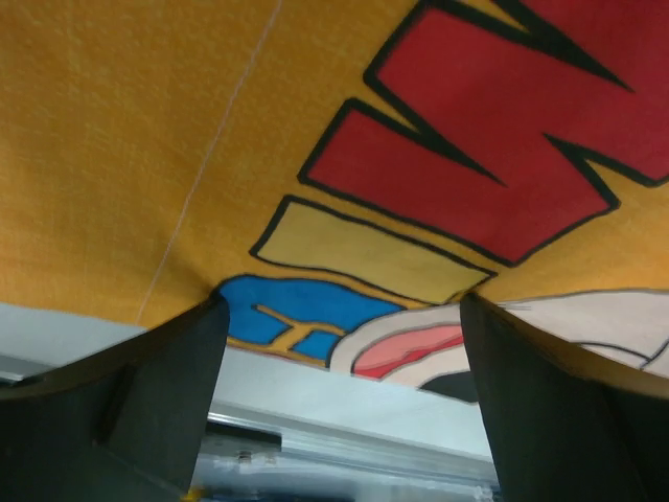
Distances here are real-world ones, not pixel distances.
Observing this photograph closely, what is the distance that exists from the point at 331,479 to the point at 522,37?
49.6 cm

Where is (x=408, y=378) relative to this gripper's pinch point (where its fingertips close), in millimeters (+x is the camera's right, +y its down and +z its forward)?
(33, 43, 51)

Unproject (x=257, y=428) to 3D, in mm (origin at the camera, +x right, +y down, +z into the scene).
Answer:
(-60, 128, 295)

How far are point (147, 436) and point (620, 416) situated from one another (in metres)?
0.091

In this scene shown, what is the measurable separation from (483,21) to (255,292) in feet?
0.334

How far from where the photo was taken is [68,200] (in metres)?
0.103

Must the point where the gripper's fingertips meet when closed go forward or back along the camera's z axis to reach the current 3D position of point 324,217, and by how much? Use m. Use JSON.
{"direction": "back", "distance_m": 0.041}

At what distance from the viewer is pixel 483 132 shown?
0.087 m

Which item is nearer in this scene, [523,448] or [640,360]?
[523,448]

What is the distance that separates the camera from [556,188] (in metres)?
0.099

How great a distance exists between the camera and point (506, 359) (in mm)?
106

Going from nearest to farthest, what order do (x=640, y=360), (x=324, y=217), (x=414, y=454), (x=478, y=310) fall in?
(x=324, y=217)
(x=478, y=310)
(x=640, y=360)
(x=414, y=454)

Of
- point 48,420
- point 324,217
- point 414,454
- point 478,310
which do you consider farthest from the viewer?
point 414,454

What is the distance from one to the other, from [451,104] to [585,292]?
0.298ft

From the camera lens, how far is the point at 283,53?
0.073m

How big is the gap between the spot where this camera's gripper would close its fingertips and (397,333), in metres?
0.029

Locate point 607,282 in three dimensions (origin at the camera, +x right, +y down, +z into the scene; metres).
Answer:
(0.086, 0.010, 0.130)

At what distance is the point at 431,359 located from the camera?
18.2 centimetres

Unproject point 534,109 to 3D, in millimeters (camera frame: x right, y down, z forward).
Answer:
(39, -29, 82)

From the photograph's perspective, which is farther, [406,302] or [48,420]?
[406,302]

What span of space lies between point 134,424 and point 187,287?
0.191 ft

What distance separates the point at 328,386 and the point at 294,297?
0.097 m

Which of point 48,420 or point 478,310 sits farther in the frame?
point 478,310

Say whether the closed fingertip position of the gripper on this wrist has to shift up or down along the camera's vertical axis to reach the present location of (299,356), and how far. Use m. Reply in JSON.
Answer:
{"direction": "down", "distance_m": 0.027}

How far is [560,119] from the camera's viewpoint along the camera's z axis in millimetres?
84

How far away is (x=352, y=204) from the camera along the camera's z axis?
104 millimetres

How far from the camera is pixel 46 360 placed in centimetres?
19.6
